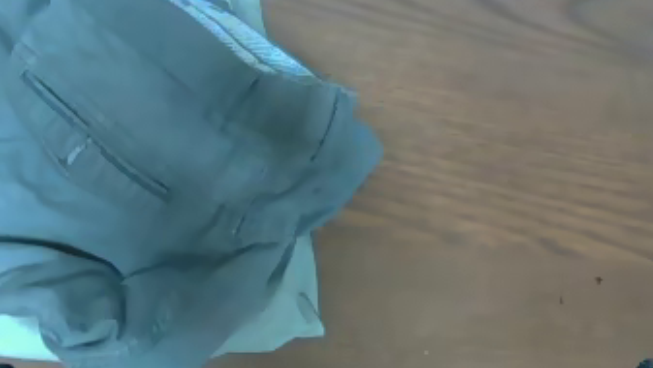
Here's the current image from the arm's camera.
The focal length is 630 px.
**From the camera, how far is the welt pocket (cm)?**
38.5 centimetres, roughly.

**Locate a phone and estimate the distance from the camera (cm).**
I can't answer that: there isn't a phone in the photo.

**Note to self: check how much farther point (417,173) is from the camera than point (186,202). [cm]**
Approximately 11.4 centimetres.

